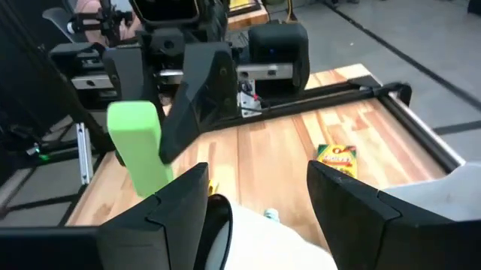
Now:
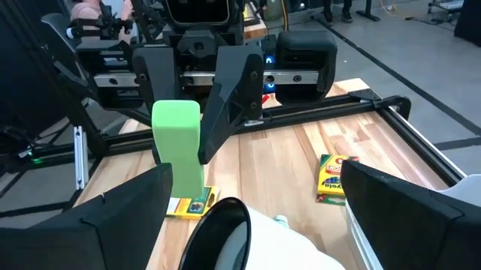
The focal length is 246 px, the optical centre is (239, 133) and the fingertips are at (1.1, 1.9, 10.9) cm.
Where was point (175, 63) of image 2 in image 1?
[144, 63]
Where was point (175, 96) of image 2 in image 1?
[143, 96]
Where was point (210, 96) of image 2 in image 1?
[176, 95]
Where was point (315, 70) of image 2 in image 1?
[289, 63]
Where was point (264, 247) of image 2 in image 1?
[248, 243]
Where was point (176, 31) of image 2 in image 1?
[147, 30]
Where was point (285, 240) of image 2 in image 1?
[271, 234]
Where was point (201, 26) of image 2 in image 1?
[170, 25]
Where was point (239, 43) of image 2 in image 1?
[212, 39]
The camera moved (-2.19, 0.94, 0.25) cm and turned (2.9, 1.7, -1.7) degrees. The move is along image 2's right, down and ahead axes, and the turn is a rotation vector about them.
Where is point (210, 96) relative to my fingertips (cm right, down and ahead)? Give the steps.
Same point in image 1: (176, 95)
Lens distortion: small
With the camera's turn undone = (176, 95) rotated by (-2.9, -1.7, 1.7) degrees = (170, 105)
Parallax in x = 170 - 210 = -40 px
Pixels from centre = 170 - 239 = -69 px
Depth = (focal length * move right - pixels from centre * move ahead) / parallax = (246 * (-2.19) - (-69) * 0.25) / (-40) = (-538.74 - (-17.25)) / (-40) = -521.49 / (-40) = 13.0 cm
Right of the camera = (x - centre x) * depth / focal length = (210 - 239) * 13.0 / 246 = -1.5 cm
Down from the camera = (y - centre y) * depth / focal length = (96 - 133) * 13.0 / 246 = -2.0 cm
Offset = (right, down, depth) - fingertips = (-1.5, -2.0, 13.0) - (1.1, 1.9, 10.9) = (-2.6, -3.9, 2.1) cm
Between the fingers? no
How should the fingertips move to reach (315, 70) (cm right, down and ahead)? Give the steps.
Same point in image 1: (289, 63)
Lens distortion: small
With the camera's turn undone = (289, 63) rotated by (-2.9, -1.7, 1.7) degrees = (283, 78)
Parallax in x = 283 - 315 = -32 px
Pixels from centre = 283 - 239 = 44 px
Depth = (focal length * move right - pixels from centre * move ahead) / parallax = (246 * (-2.19) - 44 * 0.25) / (-32) = (-538.74 - 11) / (-32) = -549.74 / (-32) = 17.2 cm
Right of the camera = (x - centre x) * depth / focal length = (315 - 239) * 17.2 / 246 = 5.3 cm
Down from the camera = (y - centre y) * depth / focal length = (70 - 133) * 17.2 / 246 = -4.4 cm
Offset = (right, down, depth) - fingertips = (5.3, -4.4, 17.2) - (1.1, 1.9, 10.9) = (4.2, -6.3, 6.3) cm
Between the fingers? no
